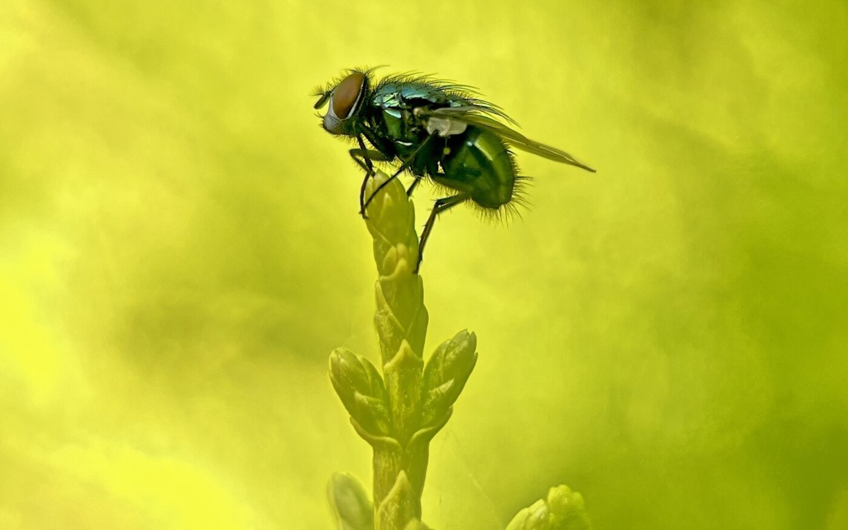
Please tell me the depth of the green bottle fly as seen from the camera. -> Around 5.3 cm.
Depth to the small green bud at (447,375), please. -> Roughly 4.6 cm.
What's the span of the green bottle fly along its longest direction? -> Roughly 1.2 cm.
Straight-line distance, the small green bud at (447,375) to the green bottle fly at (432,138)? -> My estimate is 1.1 cm.
